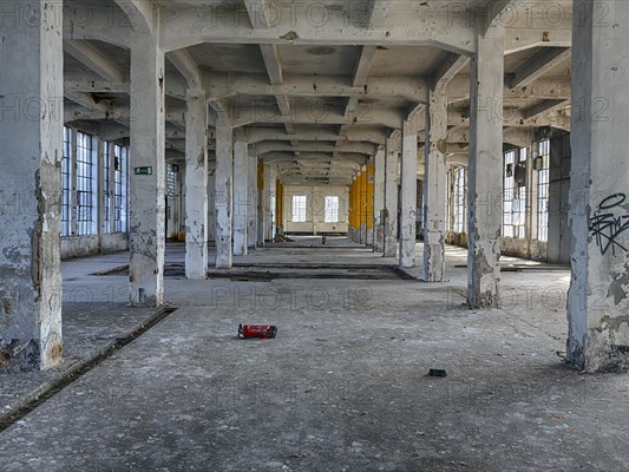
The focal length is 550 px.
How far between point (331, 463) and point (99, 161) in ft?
68.2

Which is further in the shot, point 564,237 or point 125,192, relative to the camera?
point 125,192

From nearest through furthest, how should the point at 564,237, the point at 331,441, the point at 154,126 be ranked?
the point at 331,441 < the point at 154,126 < the point at 564,237

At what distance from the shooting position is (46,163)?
5125mm

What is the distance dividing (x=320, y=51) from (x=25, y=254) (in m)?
7.59

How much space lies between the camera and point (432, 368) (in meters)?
5.12

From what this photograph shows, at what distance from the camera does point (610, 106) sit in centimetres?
514

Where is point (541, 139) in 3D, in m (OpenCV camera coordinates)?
(8.14, -3.46, 19.44)

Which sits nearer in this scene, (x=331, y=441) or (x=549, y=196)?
(x=331, y=441)

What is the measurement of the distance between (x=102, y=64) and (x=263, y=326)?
763 centimetres

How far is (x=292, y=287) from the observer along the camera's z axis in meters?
11.5

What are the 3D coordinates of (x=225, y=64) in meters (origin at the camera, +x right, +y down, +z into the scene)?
(-1.92, -3.73, 11.90)

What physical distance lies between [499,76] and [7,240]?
7433 millimetres

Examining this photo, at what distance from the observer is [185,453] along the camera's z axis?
3331mm

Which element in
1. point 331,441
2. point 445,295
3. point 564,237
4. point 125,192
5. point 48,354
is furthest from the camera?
point 125,192

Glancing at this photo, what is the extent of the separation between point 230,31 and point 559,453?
301 inches

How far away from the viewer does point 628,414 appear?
4006 millimetres

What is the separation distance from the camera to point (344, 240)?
3671 cm

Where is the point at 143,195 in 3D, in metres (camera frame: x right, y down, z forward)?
(-2.69, -0.64, 8.66)

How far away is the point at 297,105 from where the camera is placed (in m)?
16.1

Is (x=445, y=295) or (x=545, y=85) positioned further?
(x=545, y=85)

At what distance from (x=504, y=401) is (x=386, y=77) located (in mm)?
10001

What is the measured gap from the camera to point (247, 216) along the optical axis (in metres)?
22.8
